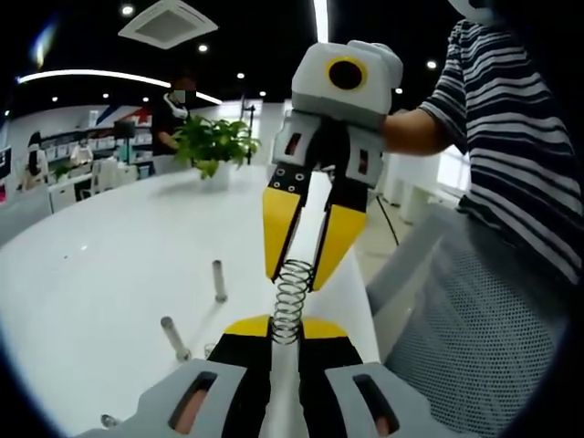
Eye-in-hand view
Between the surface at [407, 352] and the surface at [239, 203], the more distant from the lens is the surface at [239, 203].
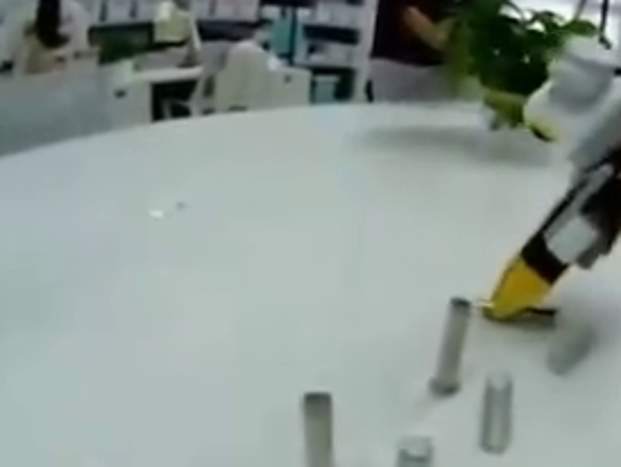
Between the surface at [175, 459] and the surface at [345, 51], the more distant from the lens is the surface at [345, 51].
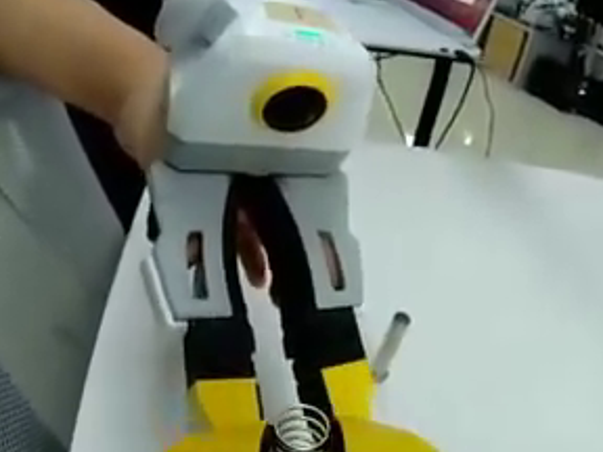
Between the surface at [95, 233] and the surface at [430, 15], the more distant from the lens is the surface at [430, 15].
